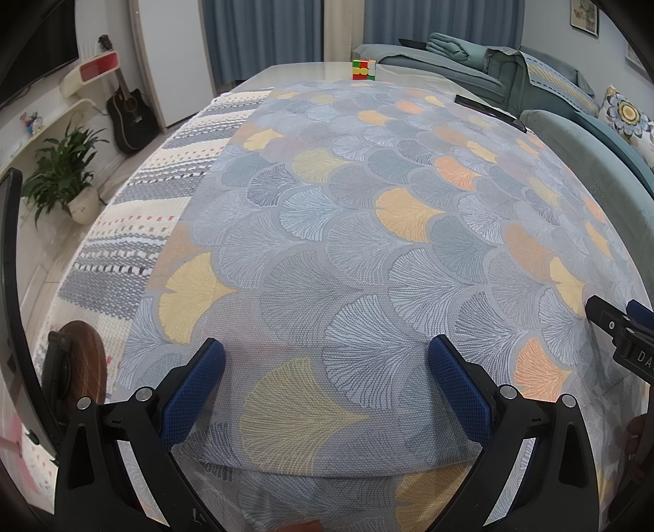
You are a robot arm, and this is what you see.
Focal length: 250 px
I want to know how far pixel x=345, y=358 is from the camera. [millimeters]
That's 108 mm.
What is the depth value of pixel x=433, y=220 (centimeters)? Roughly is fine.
It's roughly 16 cm from the lens.
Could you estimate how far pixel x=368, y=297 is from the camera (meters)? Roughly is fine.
I'd estimate 0.13 m.
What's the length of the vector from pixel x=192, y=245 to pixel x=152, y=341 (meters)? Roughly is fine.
Approximately 0.07 m.
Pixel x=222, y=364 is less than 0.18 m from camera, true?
Yes.
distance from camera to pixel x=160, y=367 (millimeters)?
I'd estimate 103 mm.
